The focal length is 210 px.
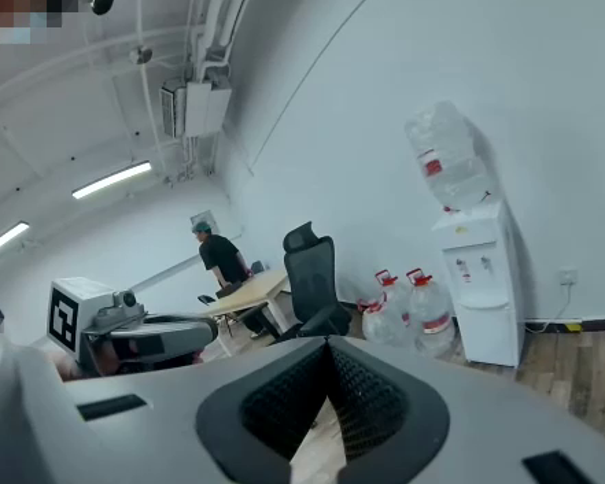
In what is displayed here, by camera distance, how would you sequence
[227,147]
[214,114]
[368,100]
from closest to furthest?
[368,100]
[214,114]
[227,147]

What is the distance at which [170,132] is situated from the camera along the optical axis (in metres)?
2.245

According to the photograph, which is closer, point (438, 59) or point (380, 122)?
point (438, 59)

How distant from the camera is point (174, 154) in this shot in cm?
317.0

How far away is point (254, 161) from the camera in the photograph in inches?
102.12

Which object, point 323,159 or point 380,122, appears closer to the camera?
point 380,122

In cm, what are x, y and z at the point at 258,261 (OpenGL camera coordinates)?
(-86.0, -37.5, -403.0)

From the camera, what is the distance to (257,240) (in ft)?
12.357

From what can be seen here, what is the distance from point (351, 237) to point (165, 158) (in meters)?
3.400

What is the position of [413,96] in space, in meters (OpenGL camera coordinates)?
(0.573, 0.781, -0.856)

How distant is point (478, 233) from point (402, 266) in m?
0.798

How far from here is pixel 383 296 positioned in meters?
1.141

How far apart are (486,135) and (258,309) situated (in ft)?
5.510

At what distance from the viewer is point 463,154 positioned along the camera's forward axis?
0.628m

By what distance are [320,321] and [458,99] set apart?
4.320 feet

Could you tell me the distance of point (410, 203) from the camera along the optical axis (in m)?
1.149

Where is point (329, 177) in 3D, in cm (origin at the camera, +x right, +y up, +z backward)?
(22.0, 53.3, -163.9)

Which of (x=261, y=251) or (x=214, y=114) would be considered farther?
(x=261, y=251)

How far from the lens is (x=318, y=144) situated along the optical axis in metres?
1.579

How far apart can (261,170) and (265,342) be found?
224.3 centimetres

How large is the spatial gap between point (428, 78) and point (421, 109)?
163 millimetres

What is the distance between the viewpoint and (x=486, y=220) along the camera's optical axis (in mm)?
595

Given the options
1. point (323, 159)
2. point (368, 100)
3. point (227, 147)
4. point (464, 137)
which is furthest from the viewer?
point (227, 147)
